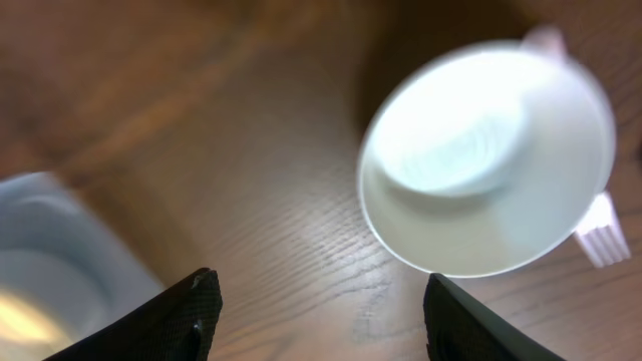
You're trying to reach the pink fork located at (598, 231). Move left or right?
Right, as far as I can tell.
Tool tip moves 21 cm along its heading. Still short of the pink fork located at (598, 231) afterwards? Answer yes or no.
No
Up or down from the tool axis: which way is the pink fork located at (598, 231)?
Go down.
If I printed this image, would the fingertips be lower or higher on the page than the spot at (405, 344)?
The fingertips are higher in the image.
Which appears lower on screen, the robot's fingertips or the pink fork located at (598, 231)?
In the frame, the robot's fingertips appear lower than the pink fork located at (598, 231).
